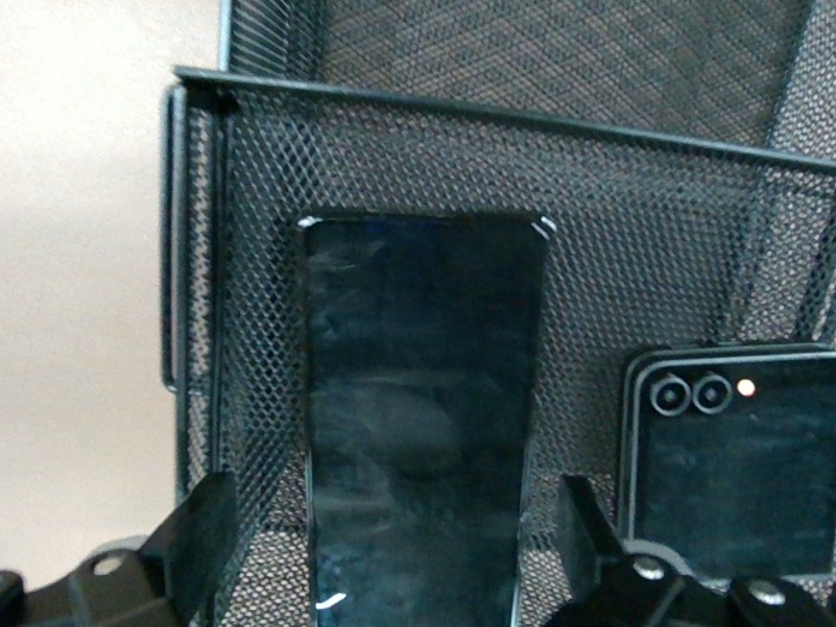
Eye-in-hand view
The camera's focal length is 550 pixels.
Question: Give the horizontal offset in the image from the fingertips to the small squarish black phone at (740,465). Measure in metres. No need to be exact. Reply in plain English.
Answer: The arm's lateral step to align the jaws with the small squarish black phone at (740,465) is 0.11 metres right.

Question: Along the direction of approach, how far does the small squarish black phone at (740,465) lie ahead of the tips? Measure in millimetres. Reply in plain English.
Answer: Depth-wise, along the approach, the small squarish black phone at (740,465) lies in front of the fingers by 13 millimetres.

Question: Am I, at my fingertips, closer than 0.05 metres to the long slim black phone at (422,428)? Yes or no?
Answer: yes

